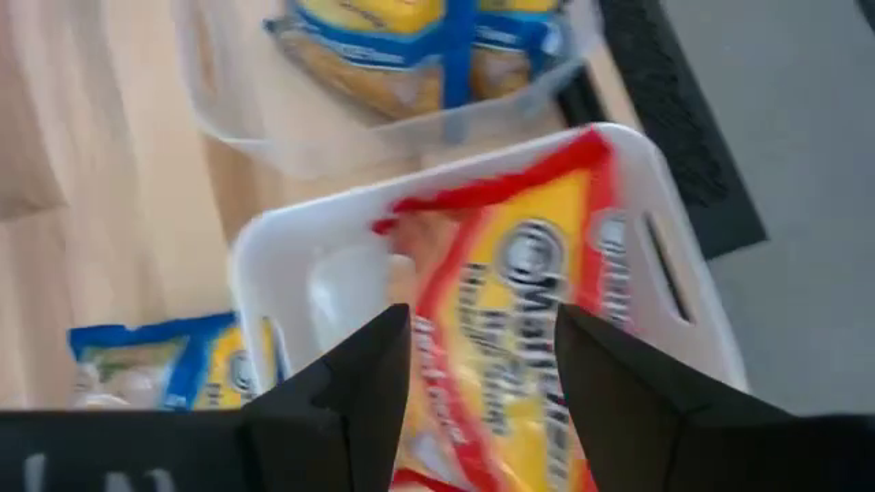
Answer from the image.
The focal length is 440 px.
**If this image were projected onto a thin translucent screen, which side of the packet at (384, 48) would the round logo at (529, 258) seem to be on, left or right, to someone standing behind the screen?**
left

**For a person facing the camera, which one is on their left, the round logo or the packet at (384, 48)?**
the round logo

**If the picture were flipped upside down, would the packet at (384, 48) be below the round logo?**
yes

